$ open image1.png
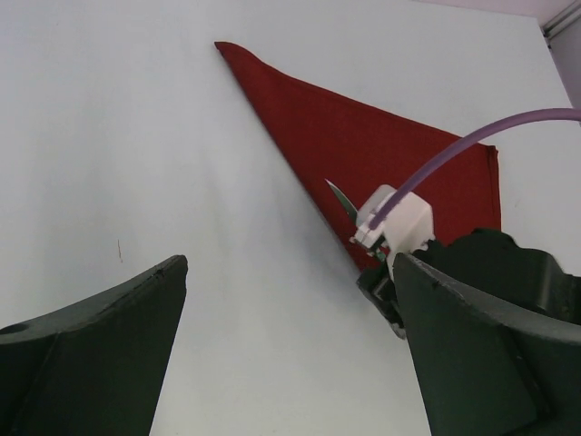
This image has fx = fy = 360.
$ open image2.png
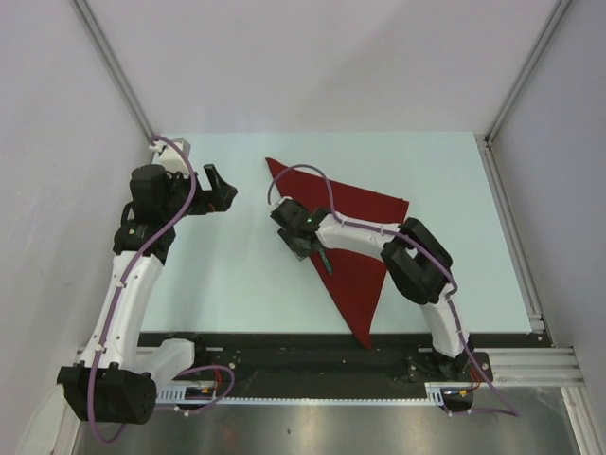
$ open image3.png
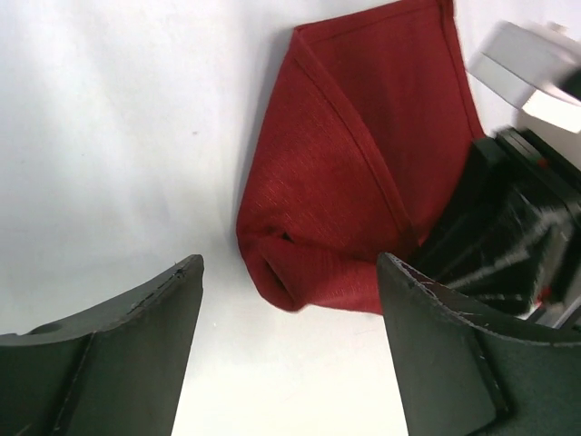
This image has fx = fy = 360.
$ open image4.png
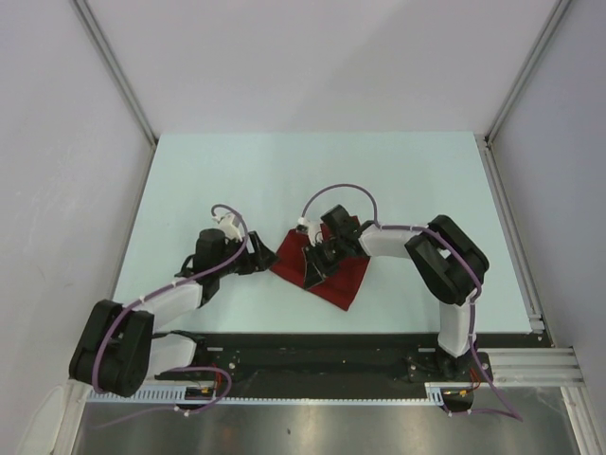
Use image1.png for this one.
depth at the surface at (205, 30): 18.8 inches
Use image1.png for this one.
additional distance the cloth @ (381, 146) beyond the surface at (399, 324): 6.4 inches
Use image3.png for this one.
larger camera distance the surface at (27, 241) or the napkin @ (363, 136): the napkin @ (363, 136)
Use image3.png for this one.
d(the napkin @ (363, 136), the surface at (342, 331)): 5.1 inches
